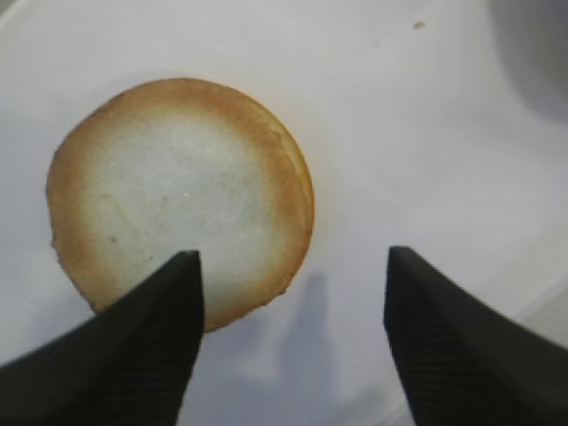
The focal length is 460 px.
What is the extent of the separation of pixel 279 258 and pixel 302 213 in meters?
0.019

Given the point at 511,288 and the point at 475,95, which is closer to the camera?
the point at 475,95

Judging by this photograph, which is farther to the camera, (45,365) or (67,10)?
(67,10)

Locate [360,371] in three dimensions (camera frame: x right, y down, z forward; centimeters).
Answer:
(3.4, 7.0, 21.0)

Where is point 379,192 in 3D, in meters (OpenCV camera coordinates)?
(0.039, -0.008, 0.190)

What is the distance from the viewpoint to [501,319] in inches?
3.28

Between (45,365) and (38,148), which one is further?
(38,148)

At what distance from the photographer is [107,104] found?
162mm

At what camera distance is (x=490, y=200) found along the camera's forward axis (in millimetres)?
192

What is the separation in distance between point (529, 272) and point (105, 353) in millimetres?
185

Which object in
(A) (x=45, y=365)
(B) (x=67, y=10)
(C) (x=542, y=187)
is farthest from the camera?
(C) (x=542, y=187)

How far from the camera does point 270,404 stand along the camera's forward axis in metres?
0.212

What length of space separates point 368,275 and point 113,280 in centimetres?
10.2

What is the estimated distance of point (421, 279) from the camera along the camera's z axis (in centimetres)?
9.8

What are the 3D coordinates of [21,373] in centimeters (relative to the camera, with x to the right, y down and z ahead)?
(-3.6, 2.2, 6.6)

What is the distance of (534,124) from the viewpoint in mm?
184

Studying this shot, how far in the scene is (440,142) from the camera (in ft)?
0.607

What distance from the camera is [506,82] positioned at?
180mm

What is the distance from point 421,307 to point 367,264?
0.340ft

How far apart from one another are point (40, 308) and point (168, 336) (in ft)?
0.417

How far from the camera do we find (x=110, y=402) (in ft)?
0.217

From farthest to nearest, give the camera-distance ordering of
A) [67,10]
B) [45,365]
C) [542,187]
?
[542,187] → [67,10] → [45,365]

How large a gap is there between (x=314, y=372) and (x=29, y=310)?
0.122 meters
